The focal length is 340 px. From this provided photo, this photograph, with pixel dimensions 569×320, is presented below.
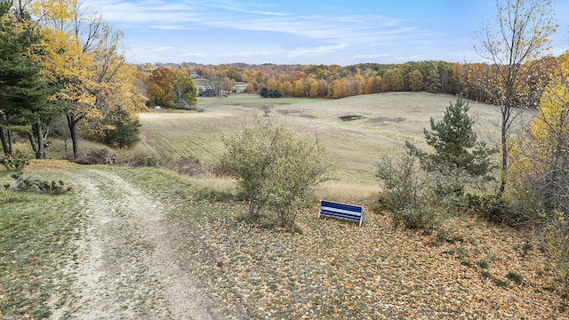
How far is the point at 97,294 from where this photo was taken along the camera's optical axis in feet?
29.7

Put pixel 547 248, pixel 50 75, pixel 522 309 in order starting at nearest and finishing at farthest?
pixel 522 309, pixel 547 248, pixel 50 75

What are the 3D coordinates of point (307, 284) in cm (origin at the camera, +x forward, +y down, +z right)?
(982, 354, 65)

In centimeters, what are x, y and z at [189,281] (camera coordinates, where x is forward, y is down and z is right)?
(984, 347, -271)

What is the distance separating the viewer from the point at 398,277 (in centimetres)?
1066

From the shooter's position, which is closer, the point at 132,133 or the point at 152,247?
the point at 152,247

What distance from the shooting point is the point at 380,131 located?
186 ft

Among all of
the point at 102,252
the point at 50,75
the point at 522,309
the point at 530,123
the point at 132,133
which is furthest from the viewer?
the point at 132,133

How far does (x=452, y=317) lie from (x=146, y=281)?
8303 mm

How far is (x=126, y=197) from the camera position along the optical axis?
56.9 ft

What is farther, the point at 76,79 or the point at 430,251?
the point at 76,79

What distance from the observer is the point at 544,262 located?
12.6 meters

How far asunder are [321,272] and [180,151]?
32546mm

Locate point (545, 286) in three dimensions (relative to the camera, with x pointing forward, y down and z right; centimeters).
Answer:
(1086, 400, 825)

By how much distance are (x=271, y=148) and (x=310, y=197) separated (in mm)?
2571

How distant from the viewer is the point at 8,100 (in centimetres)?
1967

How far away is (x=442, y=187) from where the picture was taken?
15.4m

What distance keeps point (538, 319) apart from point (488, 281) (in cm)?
192

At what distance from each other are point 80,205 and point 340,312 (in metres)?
12.9

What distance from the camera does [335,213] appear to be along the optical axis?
52.0 ft

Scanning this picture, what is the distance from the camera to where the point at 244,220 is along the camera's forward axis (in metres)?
14.4

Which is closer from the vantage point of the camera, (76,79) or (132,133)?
(76,79)

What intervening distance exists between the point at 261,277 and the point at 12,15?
26.1 metres
